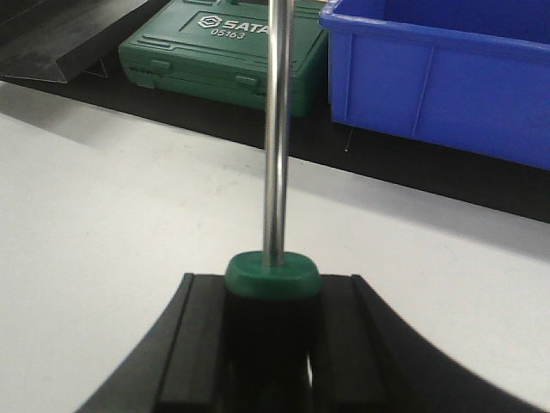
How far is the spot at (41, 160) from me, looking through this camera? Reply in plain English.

The spot at (41, 160) lies at roughly 70.6cm from the camera.

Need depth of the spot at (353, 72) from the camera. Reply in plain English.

The range from the camera to the spot at (353, 72) is 58.7cm.

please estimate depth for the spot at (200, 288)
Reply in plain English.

The spot at (200, 288) appears at a camera distance of 10.6cm.

